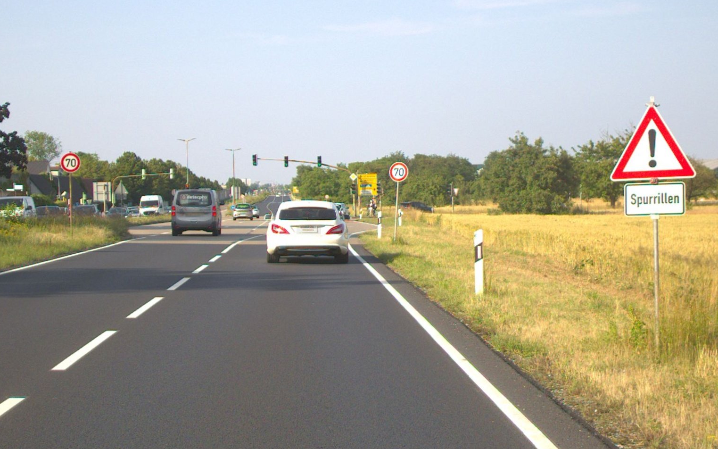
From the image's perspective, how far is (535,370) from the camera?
14.6 m

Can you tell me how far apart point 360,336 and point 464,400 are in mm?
5673

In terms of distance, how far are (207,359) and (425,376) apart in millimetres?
2337

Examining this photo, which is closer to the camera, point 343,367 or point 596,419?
point 596,419

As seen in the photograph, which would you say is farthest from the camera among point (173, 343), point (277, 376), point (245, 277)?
point (245, 277)

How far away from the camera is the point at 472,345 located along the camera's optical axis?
16702 mm

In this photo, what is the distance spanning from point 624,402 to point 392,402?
5.66 ft

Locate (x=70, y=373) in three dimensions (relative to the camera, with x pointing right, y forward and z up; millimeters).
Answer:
(-2465, 13778, -1267)

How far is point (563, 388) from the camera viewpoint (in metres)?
13.3

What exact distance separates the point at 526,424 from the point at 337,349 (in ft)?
17.3

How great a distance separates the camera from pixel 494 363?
1538 centimetres

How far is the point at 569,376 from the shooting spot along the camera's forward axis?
1413 cm

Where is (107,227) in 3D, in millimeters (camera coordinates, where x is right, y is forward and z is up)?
(-8285, 52976, -107)

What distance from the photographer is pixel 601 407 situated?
1204 cm

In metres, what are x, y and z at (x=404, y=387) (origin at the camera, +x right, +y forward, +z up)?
(0.36, 12.99, -1.30)

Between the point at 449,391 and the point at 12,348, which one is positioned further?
the point at 12,348

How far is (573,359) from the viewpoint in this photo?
1569 cm

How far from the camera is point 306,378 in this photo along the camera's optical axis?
13.4m

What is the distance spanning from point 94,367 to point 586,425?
16.8 ft

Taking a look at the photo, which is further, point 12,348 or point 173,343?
point 173,343

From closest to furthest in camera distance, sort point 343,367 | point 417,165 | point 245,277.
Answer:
point 343,367 < point 245,277 < point 417,165

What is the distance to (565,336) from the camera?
18.4 metres

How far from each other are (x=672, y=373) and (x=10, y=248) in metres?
26.1
